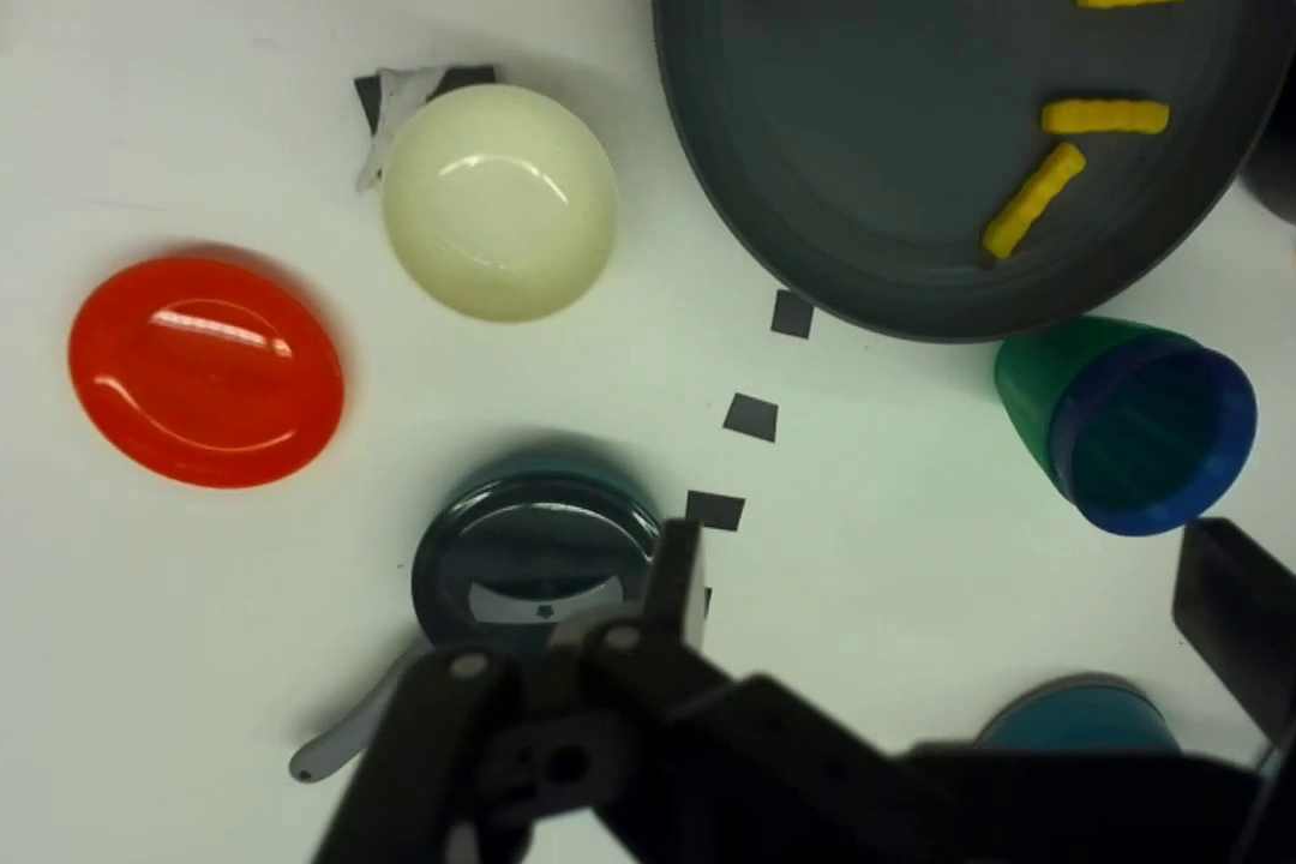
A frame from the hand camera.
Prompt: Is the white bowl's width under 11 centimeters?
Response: Yes.

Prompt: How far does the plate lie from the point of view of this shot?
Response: Around 36.4 centimeters.

